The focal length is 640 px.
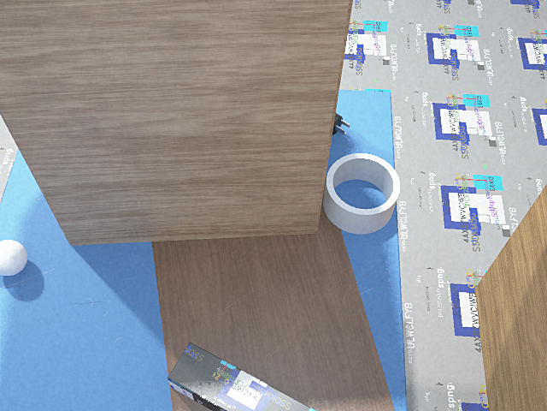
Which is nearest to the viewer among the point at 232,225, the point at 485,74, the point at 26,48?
the point at 26,48

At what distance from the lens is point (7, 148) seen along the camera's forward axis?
67.42 inches

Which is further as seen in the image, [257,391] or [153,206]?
[153,206]

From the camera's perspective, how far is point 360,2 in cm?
203.6

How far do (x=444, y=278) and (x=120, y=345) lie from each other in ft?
3.242

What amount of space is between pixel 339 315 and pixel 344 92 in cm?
34.7

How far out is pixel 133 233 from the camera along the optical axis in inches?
30.94

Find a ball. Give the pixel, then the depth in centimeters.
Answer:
[12, 258], 75.1 centimeters

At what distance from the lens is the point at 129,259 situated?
794 millimetres

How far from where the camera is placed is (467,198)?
1.656m

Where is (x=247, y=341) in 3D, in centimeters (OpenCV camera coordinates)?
(-3.0, 15.6, 74.1)

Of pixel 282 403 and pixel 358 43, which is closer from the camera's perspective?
pixel 282 403

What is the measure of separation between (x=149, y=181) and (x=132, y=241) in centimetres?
13.5

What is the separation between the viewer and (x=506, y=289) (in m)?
1.311

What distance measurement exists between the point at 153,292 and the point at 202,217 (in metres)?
0.108

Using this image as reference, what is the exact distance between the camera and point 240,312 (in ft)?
2.491

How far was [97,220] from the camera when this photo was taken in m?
0.755

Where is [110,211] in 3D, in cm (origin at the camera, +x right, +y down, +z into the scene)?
(-18.7, 0.6, 73.9)
